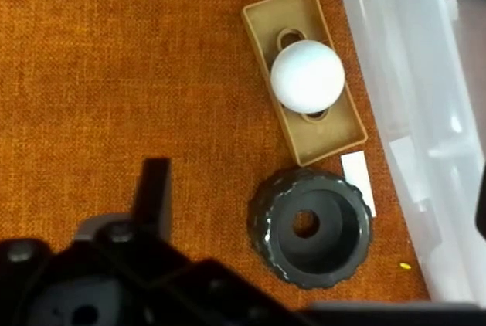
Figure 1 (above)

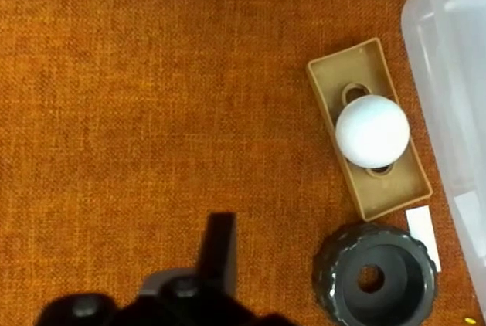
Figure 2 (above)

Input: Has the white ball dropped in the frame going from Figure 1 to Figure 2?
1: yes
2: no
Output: 1: yes
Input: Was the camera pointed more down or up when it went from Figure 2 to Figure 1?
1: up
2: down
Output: 2: down
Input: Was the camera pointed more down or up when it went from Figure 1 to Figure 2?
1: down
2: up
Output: 2: up
